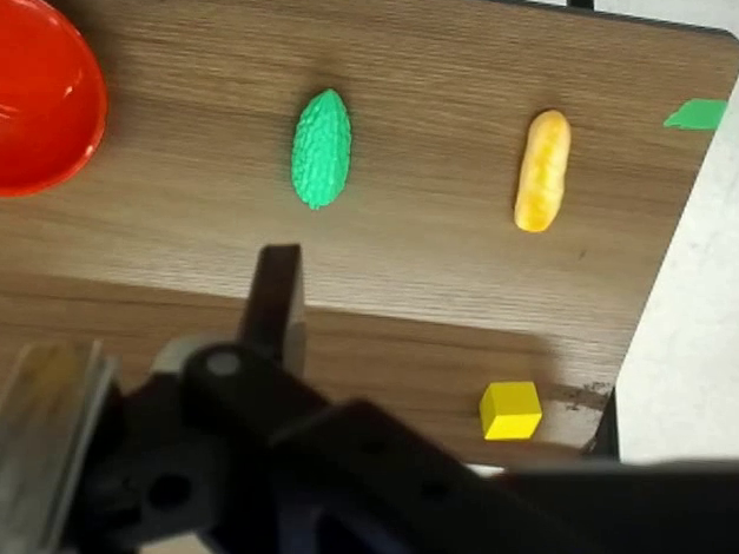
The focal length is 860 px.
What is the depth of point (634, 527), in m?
0.087
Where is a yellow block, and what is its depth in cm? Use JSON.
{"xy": [510, 409], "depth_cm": 78.2}
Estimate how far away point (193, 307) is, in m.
0.734
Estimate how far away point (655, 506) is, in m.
0.091
